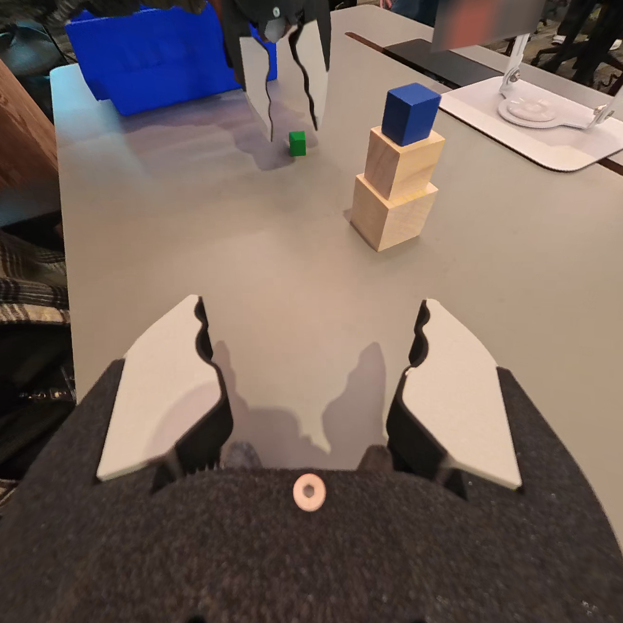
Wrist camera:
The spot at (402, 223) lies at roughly 23.4 centimeters from the camera.
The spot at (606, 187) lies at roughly 29.0 centimeters from the camera.
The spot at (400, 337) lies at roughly 20.8 centimeters from the camera.
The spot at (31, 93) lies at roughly 141.0 centimeters from the camera.
